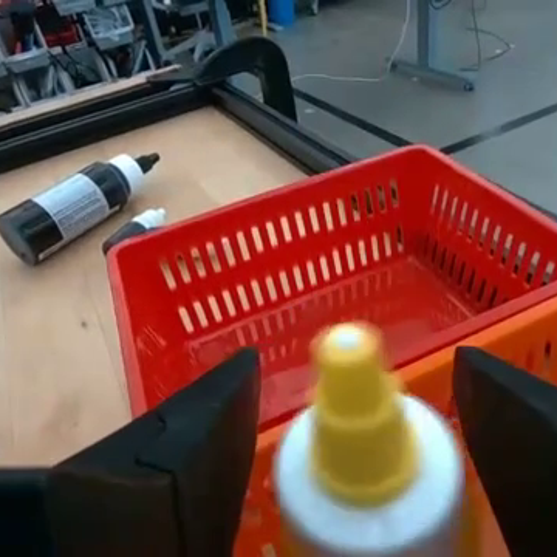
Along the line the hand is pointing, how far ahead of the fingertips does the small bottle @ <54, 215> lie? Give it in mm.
203 millimeters.

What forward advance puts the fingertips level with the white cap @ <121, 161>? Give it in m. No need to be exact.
0.25 meters.

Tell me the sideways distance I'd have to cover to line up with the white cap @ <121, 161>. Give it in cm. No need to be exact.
14 centimeters to the left.

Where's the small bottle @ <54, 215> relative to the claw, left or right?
Left.

